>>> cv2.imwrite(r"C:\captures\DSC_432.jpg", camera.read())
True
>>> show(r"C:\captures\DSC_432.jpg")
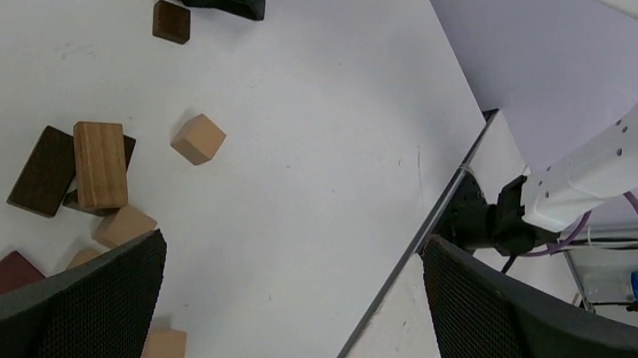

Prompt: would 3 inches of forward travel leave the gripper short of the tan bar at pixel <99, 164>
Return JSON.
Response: {"value": true}

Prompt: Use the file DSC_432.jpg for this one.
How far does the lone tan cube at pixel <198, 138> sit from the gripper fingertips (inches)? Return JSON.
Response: {"value_in": 9.8}

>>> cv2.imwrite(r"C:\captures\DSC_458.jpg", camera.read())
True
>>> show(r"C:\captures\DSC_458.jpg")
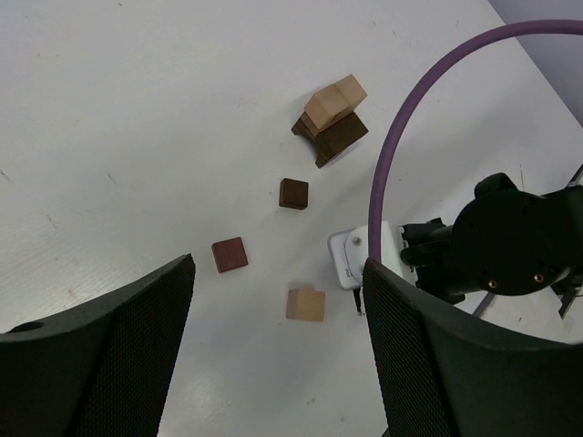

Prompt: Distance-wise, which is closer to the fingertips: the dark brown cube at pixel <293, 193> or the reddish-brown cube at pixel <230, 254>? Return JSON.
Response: {"value": "reddish-brown cube"}

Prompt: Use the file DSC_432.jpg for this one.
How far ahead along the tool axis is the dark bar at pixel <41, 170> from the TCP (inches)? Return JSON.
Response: {"value_in": 4.8}

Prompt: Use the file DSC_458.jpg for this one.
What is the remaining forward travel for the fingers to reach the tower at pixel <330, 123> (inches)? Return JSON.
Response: {"value_in": 9.7}

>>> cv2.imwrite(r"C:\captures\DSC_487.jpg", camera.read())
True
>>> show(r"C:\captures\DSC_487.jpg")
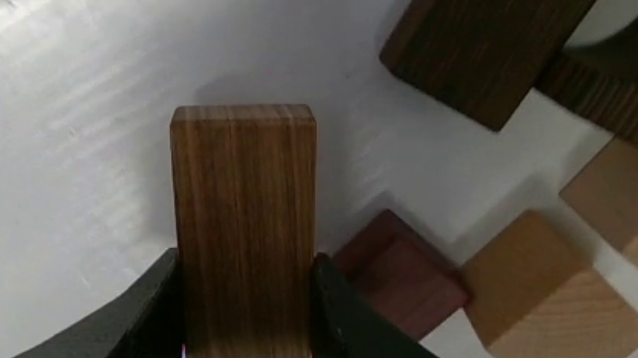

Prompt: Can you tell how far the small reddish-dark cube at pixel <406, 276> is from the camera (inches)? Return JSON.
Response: {"value_in": 5.8}

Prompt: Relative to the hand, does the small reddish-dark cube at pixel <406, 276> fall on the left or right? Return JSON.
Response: {"value": "right"}

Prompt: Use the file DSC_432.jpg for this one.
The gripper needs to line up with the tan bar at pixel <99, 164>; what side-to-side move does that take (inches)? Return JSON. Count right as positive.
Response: {"right_in": -5.5}

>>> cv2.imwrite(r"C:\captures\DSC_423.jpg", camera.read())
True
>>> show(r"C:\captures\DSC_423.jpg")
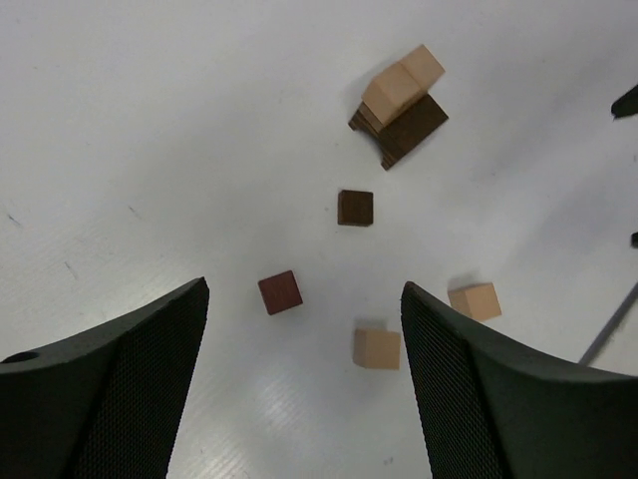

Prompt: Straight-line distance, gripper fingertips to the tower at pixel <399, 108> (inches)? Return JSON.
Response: {"value_in": 8.5}

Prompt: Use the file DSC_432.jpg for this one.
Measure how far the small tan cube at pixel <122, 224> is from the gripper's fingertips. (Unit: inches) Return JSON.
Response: {"value_in": 8.6}

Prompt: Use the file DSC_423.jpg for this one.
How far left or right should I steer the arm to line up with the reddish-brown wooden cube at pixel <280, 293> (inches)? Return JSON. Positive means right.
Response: {"right_in": -1.0}

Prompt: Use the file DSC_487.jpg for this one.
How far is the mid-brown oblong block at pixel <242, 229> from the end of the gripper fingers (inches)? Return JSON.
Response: {"value_in": 0.9}

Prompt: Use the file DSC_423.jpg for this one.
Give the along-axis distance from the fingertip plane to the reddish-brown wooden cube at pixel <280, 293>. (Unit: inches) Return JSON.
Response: {"value_in": 3.5}

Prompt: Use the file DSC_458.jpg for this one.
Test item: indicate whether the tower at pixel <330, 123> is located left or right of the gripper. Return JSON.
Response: {"value": "right"}

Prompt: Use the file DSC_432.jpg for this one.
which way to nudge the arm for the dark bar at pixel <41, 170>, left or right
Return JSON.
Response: {"value": "left"}

